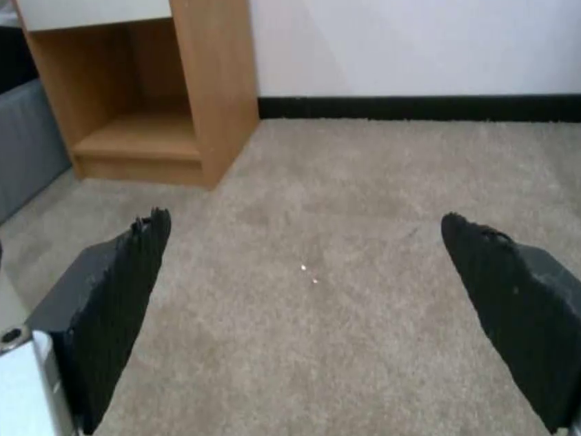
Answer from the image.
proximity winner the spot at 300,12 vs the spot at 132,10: The spot at 132,10.
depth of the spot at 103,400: 7.5 cm.
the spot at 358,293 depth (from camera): 48.9 cm.
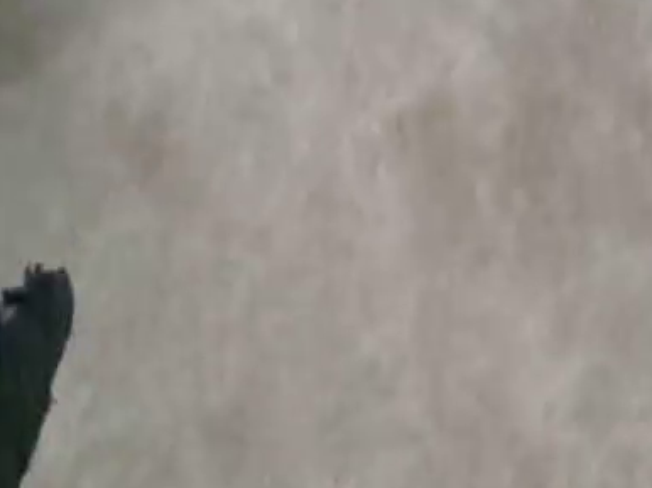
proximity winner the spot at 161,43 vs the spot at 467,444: The spot at 467,444.
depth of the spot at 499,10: 65.7 cm.
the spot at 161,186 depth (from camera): 51.7 cm.
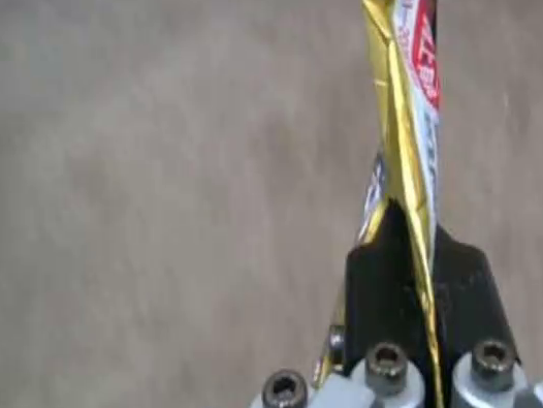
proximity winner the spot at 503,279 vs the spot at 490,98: The spot at 503,279.
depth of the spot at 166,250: 52.7 cm.
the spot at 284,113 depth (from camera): 67.7 cm.
